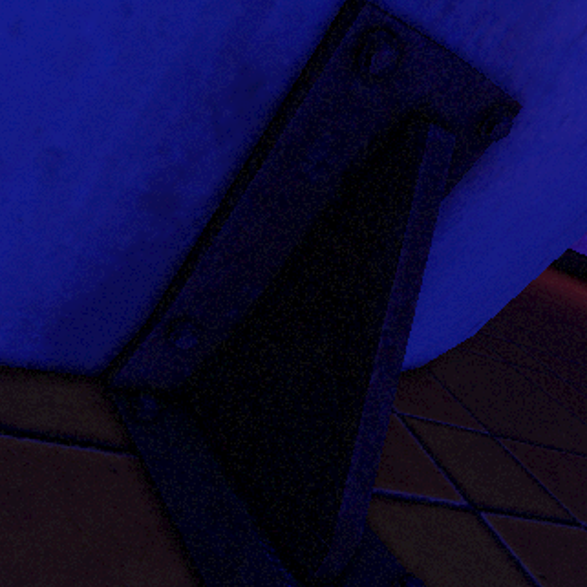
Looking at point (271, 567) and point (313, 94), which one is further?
point (271, 567)

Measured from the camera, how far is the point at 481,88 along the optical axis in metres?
1.08

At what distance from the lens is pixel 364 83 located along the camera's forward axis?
0.98 meters

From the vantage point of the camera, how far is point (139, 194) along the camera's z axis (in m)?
1.04

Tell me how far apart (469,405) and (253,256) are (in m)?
1.57

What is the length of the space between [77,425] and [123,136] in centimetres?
63

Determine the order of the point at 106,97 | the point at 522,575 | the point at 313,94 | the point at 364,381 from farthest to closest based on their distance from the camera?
the point at 522,575
the point at 364,381
the point at 313,94
the point at 106,97

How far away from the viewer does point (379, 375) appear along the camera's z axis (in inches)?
41.2

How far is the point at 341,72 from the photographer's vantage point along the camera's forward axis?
3.13ft

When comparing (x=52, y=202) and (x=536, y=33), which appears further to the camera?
(x=536, y=33)

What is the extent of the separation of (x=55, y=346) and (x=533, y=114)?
117cm

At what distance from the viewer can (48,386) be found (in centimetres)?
129

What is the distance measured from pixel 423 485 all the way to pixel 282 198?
966 mm

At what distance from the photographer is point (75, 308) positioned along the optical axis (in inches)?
46.3

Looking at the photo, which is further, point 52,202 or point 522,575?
point 522,575

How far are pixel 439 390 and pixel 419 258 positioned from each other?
1494mm

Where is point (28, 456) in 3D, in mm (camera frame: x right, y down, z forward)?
(-500, 303, 1072)

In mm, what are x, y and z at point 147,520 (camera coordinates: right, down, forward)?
(-271, 412, 1063)

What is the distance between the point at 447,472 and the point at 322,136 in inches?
46.1

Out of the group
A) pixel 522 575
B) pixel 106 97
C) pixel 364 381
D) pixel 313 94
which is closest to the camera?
pixel 106 97

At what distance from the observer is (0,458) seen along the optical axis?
104 cm

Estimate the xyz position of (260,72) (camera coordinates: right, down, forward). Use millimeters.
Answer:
(-58, -369, 959)

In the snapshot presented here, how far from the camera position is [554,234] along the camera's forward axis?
2.00m
